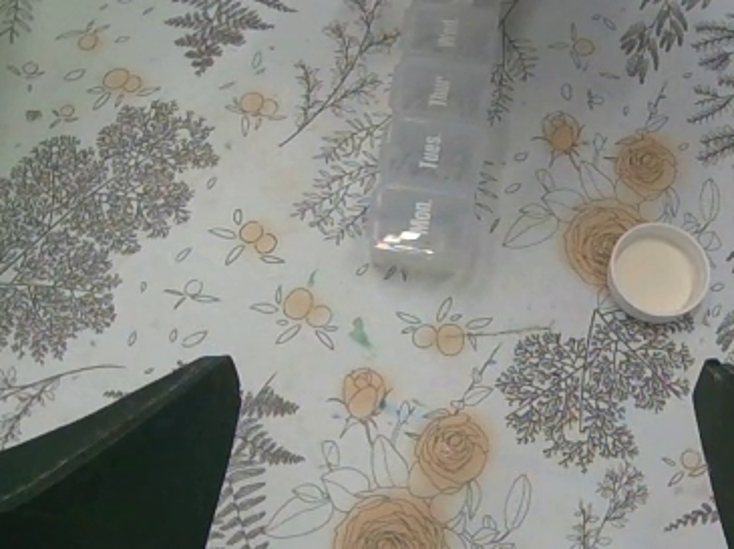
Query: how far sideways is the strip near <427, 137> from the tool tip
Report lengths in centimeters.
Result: left: 1.8
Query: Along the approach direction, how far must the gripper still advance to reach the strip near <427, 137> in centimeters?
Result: 16.0
